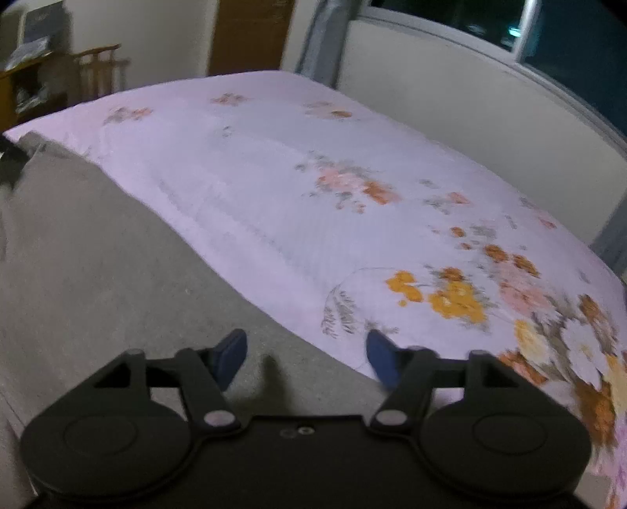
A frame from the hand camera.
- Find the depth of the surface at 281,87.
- 84.3 centimetres
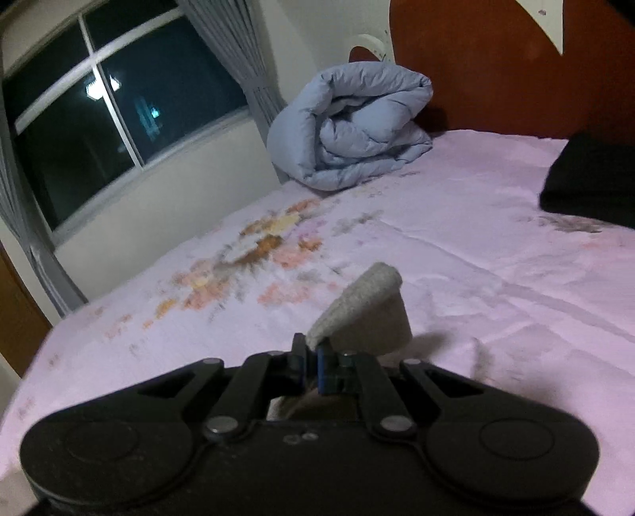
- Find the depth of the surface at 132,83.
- 132.5 centimetres
